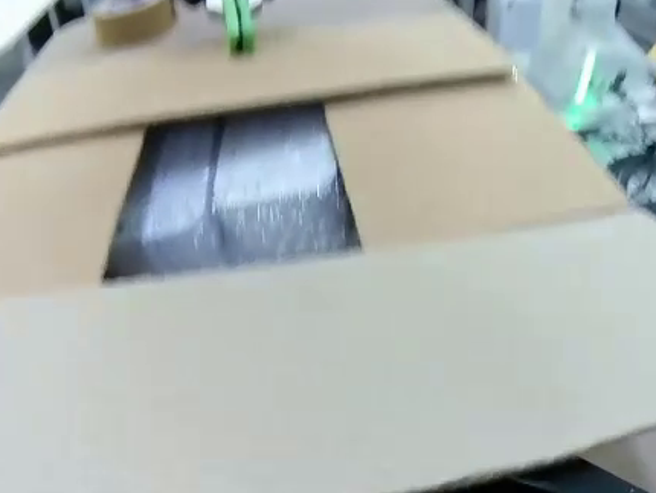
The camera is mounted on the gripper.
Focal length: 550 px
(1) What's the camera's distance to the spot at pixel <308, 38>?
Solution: 14.3 in from the camera.
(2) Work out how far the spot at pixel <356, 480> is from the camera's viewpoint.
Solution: 3.9 in.
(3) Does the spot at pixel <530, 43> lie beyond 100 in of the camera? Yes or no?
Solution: no
